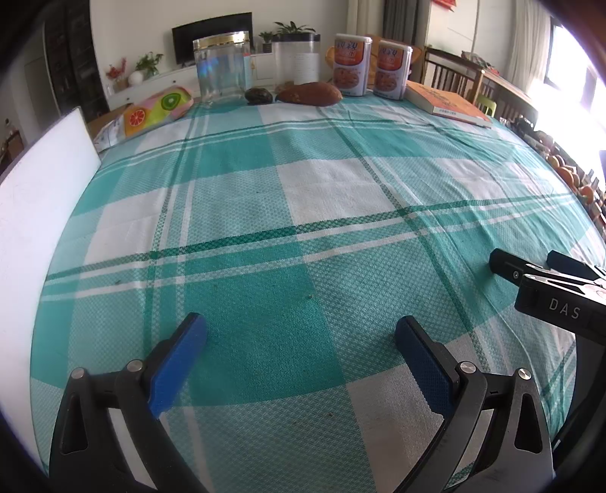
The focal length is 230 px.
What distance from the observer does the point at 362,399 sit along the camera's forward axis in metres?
0.090

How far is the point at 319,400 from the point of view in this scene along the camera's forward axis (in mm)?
91

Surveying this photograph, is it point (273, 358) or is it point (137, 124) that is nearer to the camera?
point (273, 358)

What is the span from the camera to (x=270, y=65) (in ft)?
1.021

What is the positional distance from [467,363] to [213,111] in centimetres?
39.9

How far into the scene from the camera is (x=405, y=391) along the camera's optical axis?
9.0 centimetres

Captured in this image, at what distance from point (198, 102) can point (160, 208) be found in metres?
0.270

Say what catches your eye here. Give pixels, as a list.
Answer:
- clear jar [222,68]

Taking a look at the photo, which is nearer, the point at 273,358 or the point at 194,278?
the point at 273,358

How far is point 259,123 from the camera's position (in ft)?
0.845

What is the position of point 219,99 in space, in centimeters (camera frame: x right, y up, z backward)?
(-13.3, 25.1, -31.0)

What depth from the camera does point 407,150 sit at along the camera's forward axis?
22.5cm

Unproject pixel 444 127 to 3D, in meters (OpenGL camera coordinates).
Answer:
(0.239, 0.203, -0.292)

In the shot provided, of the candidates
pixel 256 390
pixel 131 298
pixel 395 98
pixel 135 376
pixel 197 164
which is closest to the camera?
pixel 135 376

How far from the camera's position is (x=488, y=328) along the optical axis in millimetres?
105

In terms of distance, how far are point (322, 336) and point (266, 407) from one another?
44mm

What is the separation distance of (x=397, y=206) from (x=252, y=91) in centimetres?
27.7

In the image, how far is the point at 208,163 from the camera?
0.661 ft
